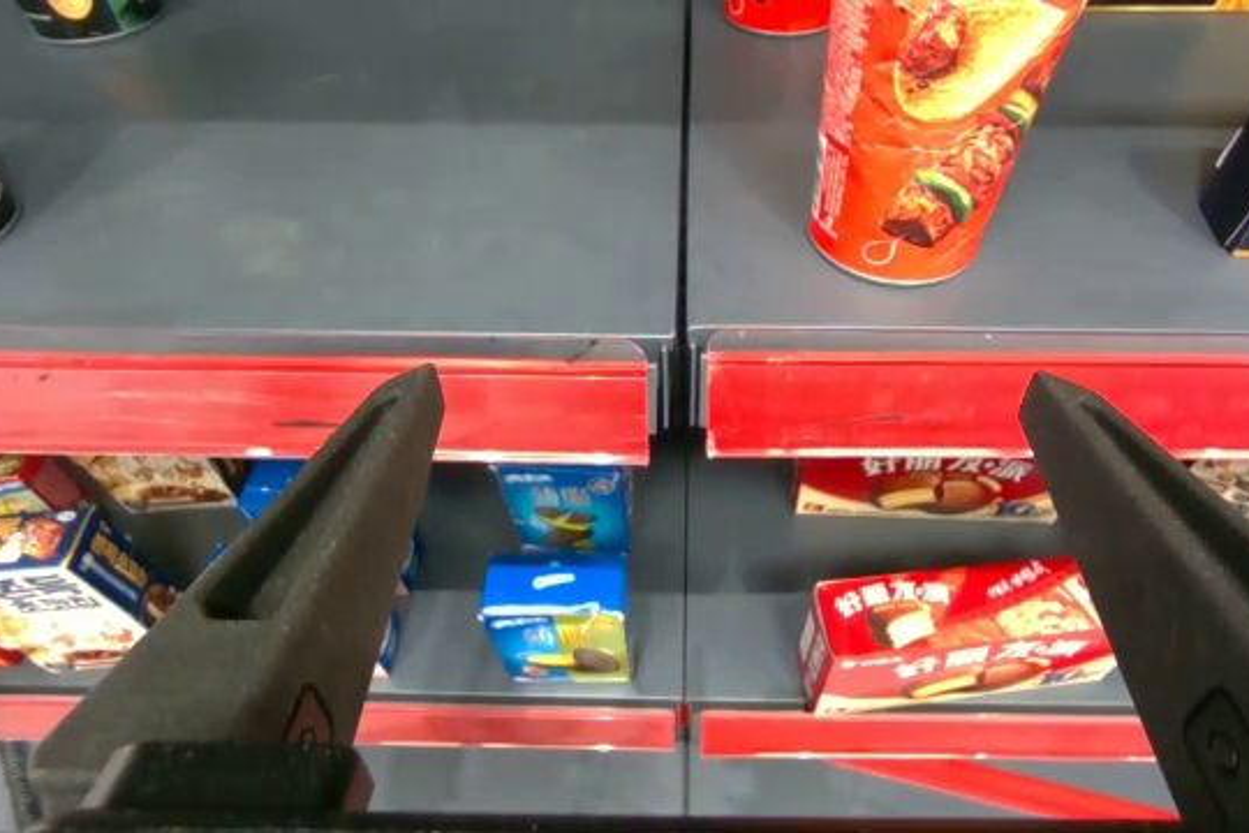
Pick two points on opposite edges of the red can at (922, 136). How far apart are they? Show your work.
Real span ~ 6.6 cm
Edge pixels: (818, 128), (1021, 145)
Span in the image = sqrt((1021 - 818)**2 + (145 - 128)**2) = 204 px
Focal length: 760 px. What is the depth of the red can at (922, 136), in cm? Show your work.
Distance from the camera = focal length * real span / span in the image = 760 * 6.6 / 204 = 24.6 cm
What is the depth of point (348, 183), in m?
0.329
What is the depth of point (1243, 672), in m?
0.075
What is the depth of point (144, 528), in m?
0.656
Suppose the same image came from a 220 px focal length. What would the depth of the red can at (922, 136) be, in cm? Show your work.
Distance from the camera = focal length * real span / span in the image = 220 * 6.6 / 204 = 7.1 cm
